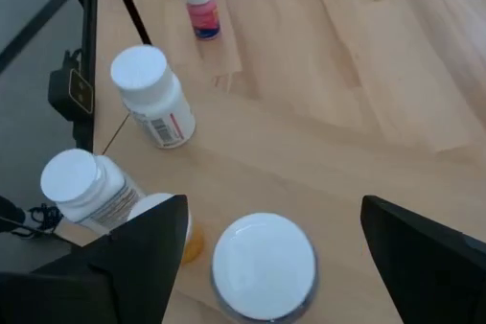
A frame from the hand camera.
how far do the fingers have to go forward to get to the white-capped bottle at (263,265)
0.6 cm.

Up or down from the gripper's aim in the wrist cam: how far to the white-capped bottle at (263,265)?
3.1 cm down.

What left-right shift would put the TCP in line with the white-capped bottle at (263,265)?
0.5 cm to the left.

